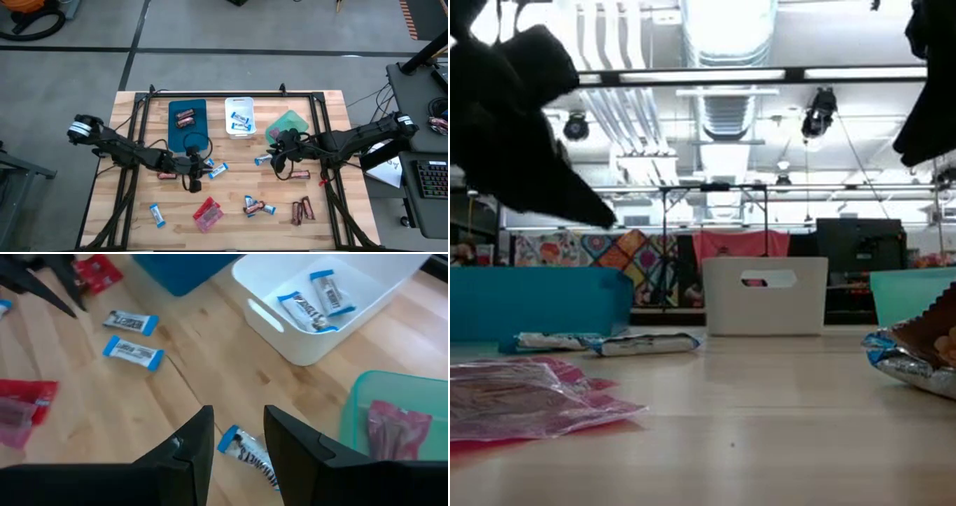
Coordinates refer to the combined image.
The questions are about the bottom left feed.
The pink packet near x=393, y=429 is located 0.199 metres from the end effector's fingertips.
